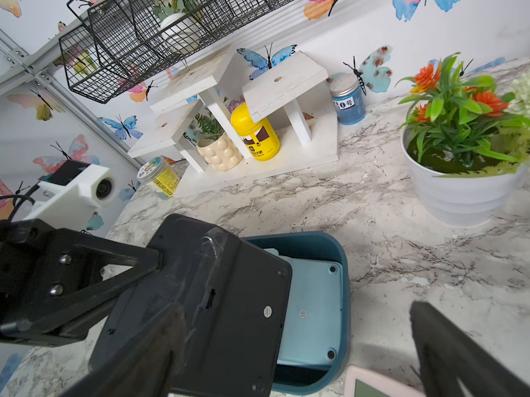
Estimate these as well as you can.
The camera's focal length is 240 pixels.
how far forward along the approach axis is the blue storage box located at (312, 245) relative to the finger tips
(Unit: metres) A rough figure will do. 0.21
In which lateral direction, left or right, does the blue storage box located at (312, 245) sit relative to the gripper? right
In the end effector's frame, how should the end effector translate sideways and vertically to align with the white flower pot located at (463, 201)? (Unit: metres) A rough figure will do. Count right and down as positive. +0.19, +0.05
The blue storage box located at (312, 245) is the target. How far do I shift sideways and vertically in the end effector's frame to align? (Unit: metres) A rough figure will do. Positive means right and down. +0.03, +0.14
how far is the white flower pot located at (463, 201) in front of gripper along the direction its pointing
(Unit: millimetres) 167
